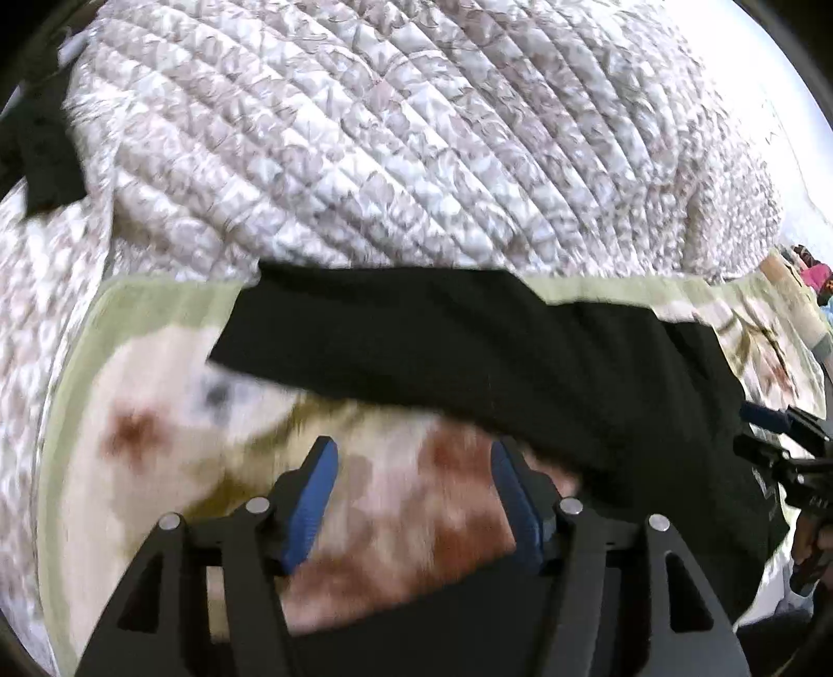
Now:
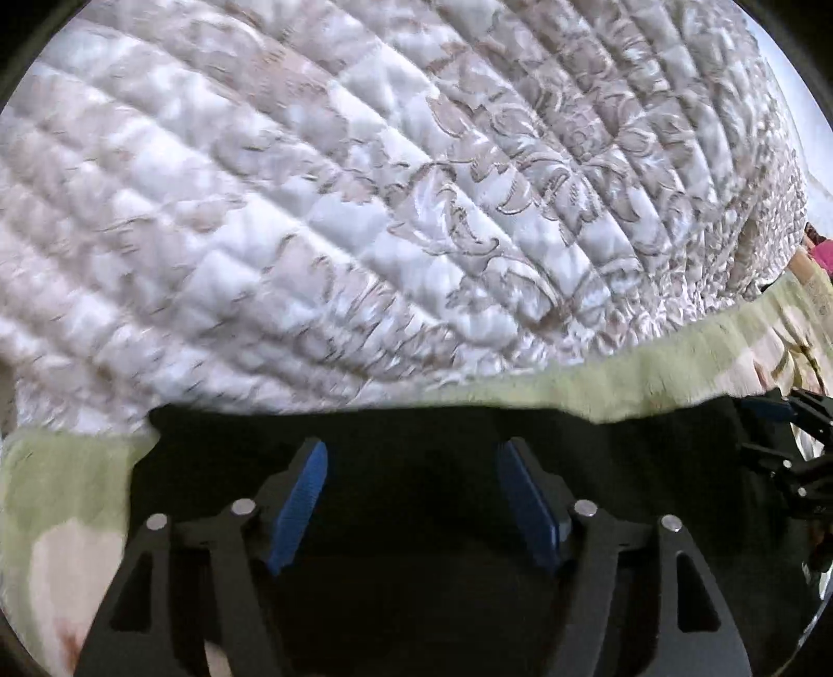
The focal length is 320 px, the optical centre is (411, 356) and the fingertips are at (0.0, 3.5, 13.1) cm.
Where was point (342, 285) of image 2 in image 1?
[397, 201]
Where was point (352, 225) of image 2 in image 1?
[406, 172]
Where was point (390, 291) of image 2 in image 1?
[421, 209]
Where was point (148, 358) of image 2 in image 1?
[272, 225]
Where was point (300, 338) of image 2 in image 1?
[370, 226]
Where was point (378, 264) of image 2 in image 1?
[417, 193]
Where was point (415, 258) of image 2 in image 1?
[436, 193]
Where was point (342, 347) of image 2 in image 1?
[392, 235]
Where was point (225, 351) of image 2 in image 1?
[323, 228]
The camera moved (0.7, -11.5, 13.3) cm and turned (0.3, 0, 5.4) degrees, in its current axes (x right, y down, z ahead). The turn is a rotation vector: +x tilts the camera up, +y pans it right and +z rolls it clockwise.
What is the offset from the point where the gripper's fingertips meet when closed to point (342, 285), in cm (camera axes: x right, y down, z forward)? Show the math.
Match in image 1: (397, 201)
Lens distortion: too large to triangulate
Depth ≈ 16.1 cm
Right of the camera ≈ -3.6 cm
Down from the camera ≈ -3.7 cm
Offset = (right, down, depth) − fingertips = (-3.6, -3.7, 16.1) − (0.0, 3.5, 13.1) = (-3.6, -7.2, 3.0) cm
Between the fingers? no
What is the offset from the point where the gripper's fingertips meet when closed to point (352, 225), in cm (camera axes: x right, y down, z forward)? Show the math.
Match in image 1: (406, 172)
Lens distortion: too large to triangulate
Depth ≈ 14.7 cm
Right of the camera ≈ -2.9 cm
Down from the camera ≈ -6.5 cm
Offset = (right, down, depth) − fingertips = (-2.9, -6.5, 14.7) − (0.0, 3.5, 13.1) = (-2.9, -10.0, 1.6) cm
Between the fingers? no
